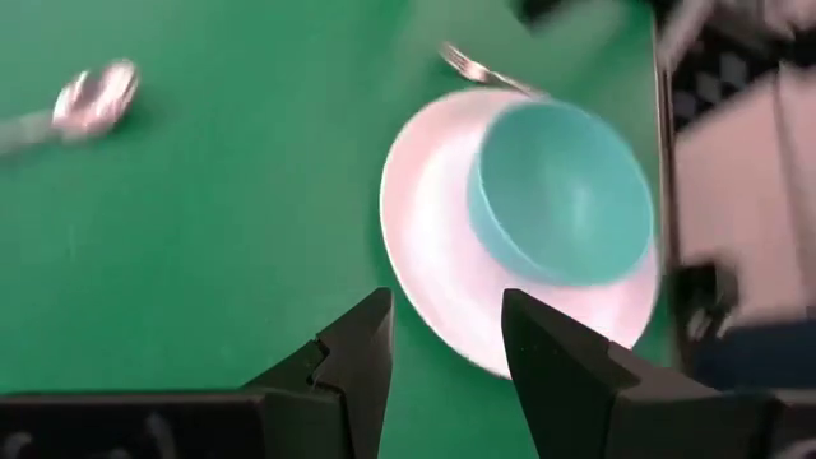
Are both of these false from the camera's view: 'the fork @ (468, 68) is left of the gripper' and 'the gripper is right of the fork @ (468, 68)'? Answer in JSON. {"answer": "yes"}
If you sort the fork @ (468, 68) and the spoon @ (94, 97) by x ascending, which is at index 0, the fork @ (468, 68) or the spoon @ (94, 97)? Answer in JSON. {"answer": "the spoon"}
